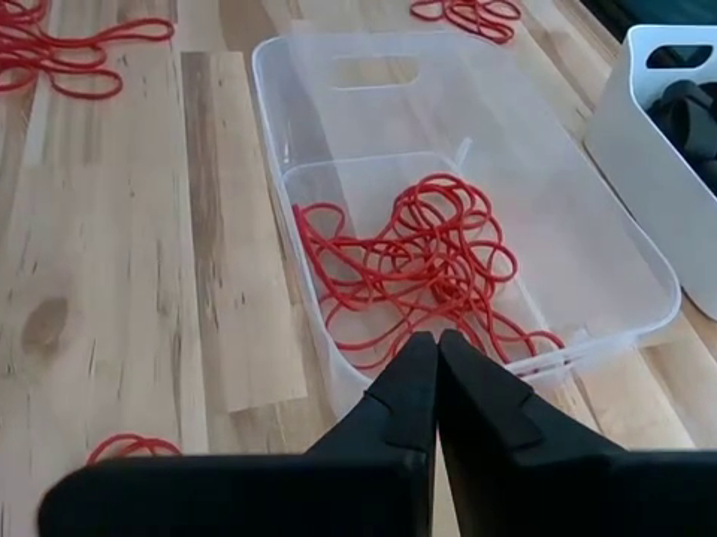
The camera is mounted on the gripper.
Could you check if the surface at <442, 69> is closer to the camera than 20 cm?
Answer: No.
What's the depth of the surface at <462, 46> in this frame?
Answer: Around 27.5 cm.
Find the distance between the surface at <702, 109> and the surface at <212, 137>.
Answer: Around 32.1 cm.
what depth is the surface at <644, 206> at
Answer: Around 30.0 cm.
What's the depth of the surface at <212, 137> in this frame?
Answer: Around 31.6 cm.
